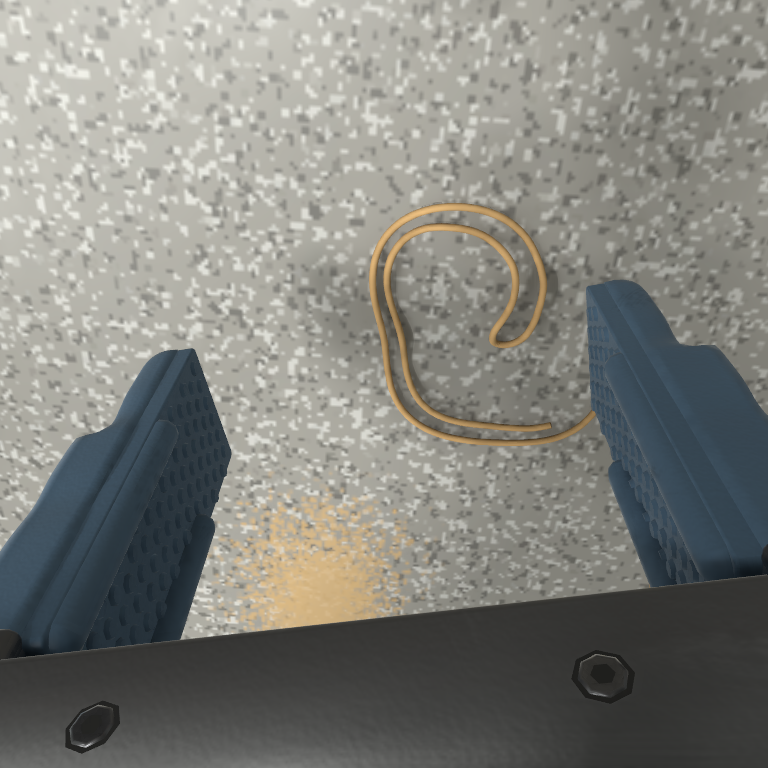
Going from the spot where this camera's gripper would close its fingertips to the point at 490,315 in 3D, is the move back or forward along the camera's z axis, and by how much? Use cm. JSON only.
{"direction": "forward", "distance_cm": 7.9}

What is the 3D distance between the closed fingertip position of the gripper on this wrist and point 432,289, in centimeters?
8.1

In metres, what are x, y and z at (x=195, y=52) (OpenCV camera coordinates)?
(-0.050, -0.089, 0.195)

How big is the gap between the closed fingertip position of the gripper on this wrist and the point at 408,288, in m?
0.080

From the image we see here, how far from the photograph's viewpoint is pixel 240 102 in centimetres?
20.1

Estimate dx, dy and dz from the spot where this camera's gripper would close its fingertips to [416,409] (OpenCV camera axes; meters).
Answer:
(0.009, 0.011, 0.098)

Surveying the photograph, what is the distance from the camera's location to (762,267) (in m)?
0.223

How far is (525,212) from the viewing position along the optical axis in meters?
0.216

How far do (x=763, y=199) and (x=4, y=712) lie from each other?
222 millimetres

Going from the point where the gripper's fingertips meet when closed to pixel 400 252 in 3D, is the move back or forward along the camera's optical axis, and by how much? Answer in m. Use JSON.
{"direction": "forward", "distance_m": 0.069}

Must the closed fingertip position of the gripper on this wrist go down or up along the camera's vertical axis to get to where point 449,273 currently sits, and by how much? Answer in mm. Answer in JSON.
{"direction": "up", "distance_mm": 32}

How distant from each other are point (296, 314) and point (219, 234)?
0.034 m

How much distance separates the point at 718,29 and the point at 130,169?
0.541ft

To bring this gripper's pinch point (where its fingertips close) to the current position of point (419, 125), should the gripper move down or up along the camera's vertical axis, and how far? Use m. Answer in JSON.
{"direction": "up", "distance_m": 0.070}

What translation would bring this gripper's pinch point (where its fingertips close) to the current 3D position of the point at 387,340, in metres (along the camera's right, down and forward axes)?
(-0.001, -0.012, 0.080)

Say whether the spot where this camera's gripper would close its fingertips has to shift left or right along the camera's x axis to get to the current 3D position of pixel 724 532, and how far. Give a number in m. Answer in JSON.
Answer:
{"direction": "right", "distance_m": 0.036}

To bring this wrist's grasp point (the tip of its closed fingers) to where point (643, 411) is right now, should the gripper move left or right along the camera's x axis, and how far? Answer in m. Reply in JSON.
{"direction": "right", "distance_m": 0.035}

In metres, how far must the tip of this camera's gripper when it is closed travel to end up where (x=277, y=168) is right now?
0.089

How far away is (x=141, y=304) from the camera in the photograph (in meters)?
0.233

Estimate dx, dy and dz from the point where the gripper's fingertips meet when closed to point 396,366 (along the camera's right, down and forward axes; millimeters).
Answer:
(2, -4, 90)
